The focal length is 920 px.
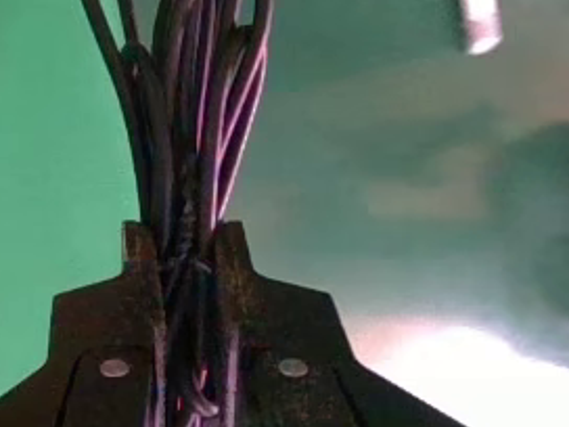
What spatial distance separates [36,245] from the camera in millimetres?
381

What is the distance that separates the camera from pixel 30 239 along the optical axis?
37.9 centimetres

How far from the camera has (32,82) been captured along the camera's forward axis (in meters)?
0.379

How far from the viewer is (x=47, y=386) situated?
108mm

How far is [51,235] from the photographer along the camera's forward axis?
38.6 cm

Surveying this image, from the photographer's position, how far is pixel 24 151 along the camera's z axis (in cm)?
37.7
